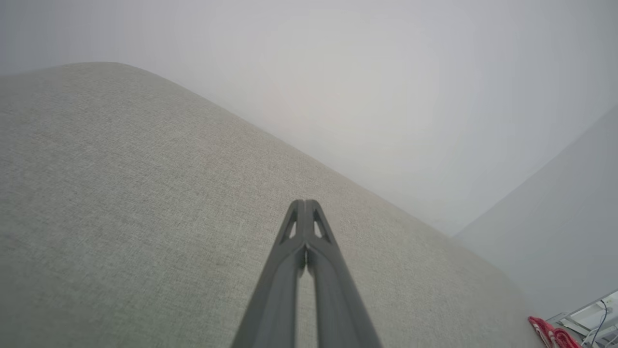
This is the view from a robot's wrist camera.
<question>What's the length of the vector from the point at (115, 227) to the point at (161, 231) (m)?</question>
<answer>approx. 0.032 m</answer>
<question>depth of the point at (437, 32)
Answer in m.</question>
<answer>approx. 0.501 m</answer>
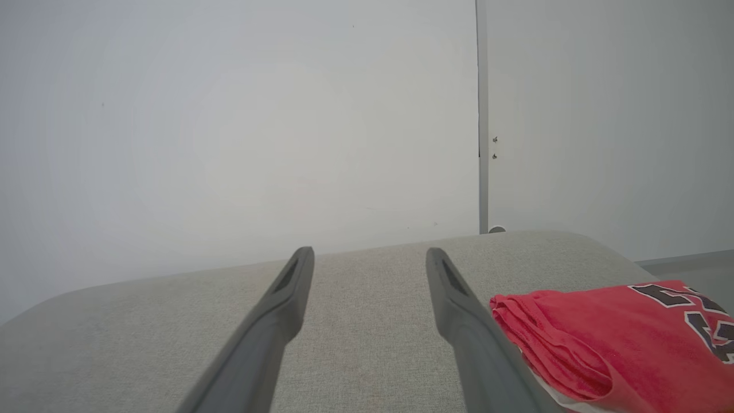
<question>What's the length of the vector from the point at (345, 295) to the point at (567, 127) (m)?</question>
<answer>approx. 0.555 m</answer>
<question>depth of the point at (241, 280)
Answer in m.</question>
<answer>approx. 0.436 m</answer>
